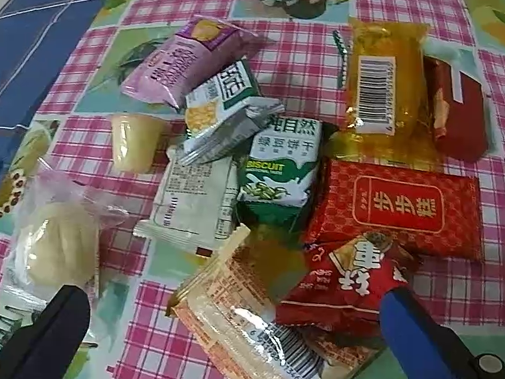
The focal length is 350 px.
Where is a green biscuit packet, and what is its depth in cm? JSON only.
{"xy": [277, 174], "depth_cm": 20.1}
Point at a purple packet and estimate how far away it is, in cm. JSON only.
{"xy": [206, 45], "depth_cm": 25.6}
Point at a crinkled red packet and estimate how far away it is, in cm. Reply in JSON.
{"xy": [433, 213], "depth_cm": 18.9}
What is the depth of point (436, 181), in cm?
19.8
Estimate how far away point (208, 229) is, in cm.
20.2
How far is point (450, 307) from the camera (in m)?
0.171
